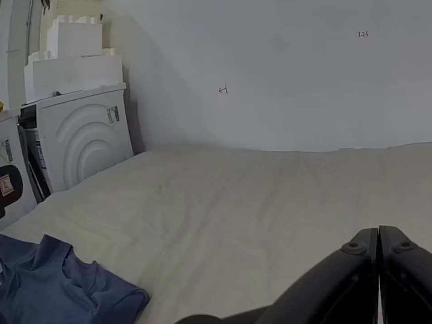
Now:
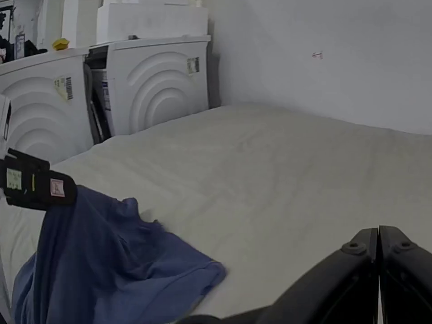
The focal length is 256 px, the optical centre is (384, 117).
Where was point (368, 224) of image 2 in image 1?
[264, 241]
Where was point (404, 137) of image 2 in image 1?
[310, 157]
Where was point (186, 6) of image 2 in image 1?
[100, 55]
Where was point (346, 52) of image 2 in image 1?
[249, 83]
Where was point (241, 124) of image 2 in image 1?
[160, 167]
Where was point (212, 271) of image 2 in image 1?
[139, 297]
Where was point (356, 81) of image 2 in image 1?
[261, 109]
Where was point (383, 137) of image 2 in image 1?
[289, 160]
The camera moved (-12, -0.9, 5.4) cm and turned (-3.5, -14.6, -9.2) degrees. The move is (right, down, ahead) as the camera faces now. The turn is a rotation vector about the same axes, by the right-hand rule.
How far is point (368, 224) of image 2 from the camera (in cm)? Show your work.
In image 1: (264, 241)
Lens distortion: too large to triangulate
Estimated depth: about 43.0 cm
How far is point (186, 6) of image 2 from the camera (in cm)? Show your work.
In image 1: (100, 55)
Lens distortion: too large to triangulate
Estimated depth: about 92.4 cm
